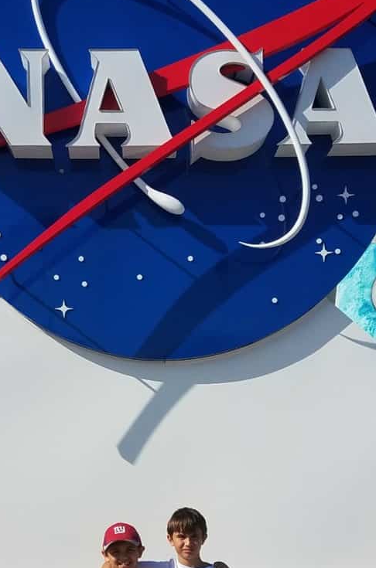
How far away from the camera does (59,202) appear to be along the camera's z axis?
25.1ft

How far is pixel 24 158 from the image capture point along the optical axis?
25.0 feet

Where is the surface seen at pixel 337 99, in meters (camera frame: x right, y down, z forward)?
(1.18, -1.44, 7.67)

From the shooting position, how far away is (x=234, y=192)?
25.4 ft

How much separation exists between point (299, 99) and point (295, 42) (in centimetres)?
45

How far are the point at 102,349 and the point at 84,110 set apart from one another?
1854 millimetres

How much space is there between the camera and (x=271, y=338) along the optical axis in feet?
24.9

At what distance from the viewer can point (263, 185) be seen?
7.77 m

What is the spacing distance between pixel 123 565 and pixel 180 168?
4085 mm

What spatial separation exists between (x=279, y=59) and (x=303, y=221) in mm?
1367

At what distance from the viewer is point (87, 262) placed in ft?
24.9

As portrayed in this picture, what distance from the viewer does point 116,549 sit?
14.2ft

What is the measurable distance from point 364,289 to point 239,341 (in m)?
11.3

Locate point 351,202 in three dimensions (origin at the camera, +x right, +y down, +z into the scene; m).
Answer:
(1.32, -0.65, 7.81)

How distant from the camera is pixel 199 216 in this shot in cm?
769

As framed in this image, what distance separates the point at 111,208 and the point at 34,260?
0.75 metres

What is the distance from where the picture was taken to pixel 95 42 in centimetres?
775

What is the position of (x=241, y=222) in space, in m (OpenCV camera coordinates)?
(0.43, -0.49, 7.70)
